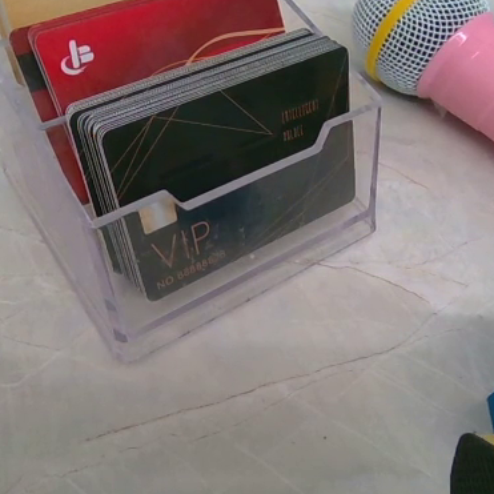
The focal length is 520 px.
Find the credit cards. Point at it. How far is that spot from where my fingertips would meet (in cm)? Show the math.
Where the fingertips would meet: pixel (196, 464), depth ~ 9.3 cm
Credit cards: pixel (213, 171), depth ~ 14.9 cm
Forward = object depth - fingertip depth = 14.9 - 9.3 = 5.6 cm
Right of the fingertips ~ 0.5 cm
Down from the fingertips ~ -6.2 cm
Distance = sqrt(forward**2 + right**2 + down**2) = sqrt(5.6**2 + 0.5**2 + (-6.2)**2) = 8.4 cm
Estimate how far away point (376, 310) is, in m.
0.172
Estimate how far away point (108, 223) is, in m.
0.137
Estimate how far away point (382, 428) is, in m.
0.149
